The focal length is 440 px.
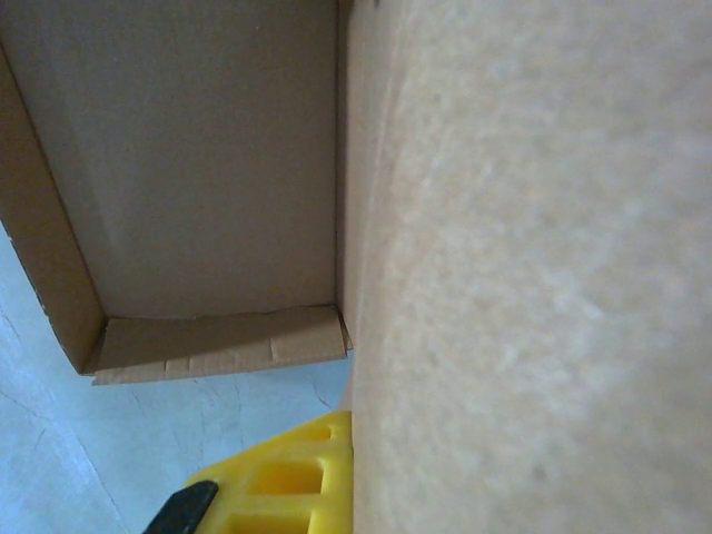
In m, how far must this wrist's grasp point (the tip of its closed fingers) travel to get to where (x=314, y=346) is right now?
0.148

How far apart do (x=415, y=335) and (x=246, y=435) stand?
26.8cm

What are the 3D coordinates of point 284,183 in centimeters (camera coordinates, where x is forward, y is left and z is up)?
(21.2, 3.2, 4.1)

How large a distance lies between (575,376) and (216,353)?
0.704ft

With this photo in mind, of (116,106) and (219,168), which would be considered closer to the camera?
(116,106)

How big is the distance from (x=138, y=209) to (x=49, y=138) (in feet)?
0.146

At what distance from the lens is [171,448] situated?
277 mm

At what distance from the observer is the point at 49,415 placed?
254mm

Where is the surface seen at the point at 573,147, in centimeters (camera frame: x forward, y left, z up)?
(4.2, -2.2, 1.2)

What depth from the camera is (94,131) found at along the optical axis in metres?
0.182

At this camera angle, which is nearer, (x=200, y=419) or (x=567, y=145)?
(x=567, y=145)

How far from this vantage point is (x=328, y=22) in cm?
17.6

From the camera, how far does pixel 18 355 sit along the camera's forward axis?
9.68 inches

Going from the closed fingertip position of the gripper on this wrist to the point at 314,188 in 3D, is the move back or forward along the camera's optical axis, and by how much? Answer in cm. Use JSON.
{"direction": "forward", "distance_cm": 12.3}

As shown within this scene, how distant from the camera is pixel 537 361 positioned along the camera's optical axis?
0.043 m

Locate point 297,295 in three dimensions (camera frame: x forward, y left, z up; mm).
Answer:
(250, 30, -15)

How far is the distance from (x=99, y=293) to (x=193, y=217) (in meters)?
0.068

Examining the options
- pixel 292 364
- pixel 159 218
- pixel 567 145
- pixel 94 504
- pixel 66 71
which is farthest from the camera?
pixel 94 504

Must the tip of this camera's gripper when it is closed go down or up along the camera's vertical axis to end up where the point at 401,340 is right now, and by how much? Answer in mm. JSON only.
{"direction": "up", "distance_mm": 25}

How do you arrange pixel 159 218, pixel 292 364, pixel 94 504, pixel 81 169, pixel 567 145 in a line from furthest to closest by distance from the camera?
pixel 94 504 > pixel 292 364 > pixel 159 218 > pixel 81 169 > pixel 567 145

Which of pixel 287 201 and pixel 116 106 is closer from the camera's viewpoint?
pixel 116 106

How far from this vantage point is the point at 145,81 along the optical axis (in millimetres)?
174

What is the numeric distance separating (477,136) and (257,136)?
16.3 cm

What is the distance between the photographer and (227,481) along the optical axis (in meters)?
0.064

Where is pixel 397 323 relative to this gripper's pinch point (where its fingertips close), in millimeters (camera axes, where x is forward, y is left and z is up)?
(-33, -5, 28)

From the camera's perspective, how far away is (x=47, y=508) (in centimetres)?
25.8

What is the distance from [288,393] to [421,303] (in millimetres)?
259
